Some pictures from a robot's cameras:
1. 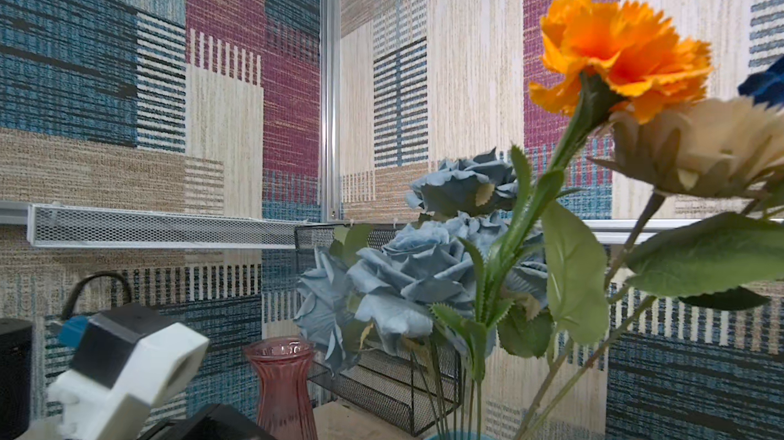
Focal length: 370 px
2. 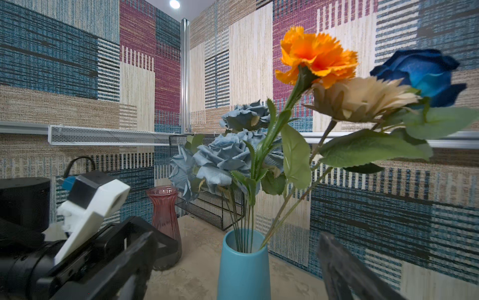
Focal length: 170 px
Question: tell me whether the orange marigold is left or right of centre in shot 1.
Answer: right

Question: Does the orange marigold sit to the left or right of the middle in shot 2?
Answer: right

